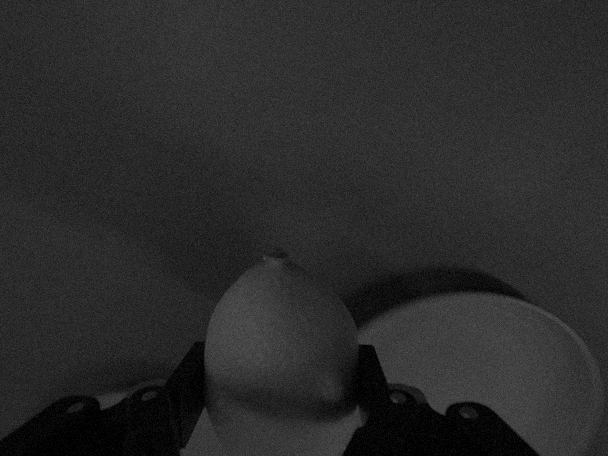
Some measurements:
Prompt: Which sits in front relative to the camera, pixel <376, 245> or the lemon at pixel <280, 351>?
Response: the lemon at pixel <280, 351>

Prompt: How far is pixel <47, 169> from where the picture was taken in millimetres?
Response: 227 mm

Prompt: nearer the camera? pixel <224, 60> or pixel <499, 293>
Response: pixel <224, 60>

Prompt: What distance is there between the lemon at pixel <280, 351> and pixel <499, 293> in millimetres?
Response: 193 mm

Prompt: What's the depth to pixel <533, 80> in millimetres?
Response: 210 mm

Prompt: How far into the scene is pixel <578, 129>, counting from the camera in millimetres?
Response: 218 mm

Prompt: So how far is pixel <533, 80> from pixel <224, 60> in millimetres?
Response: 177 mm

